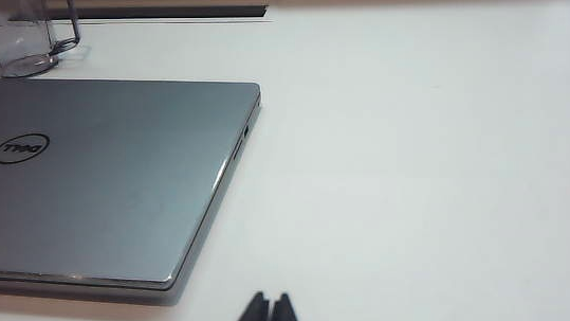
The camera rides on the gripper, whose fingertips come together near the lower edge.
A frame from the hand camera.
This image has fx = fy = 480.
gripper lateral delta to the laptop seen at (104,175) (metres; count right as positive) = -0.14
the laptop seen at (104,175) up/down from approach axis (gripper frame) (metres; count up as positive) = -0.12
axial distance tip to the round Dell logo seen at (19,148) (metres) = 0.24
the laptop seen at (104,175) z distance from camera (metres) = 0.34
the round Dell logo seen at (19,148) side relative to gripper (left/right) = left
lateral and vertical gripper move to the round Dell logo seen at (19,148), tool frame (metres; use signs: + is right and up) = [-0.22, -0.13]
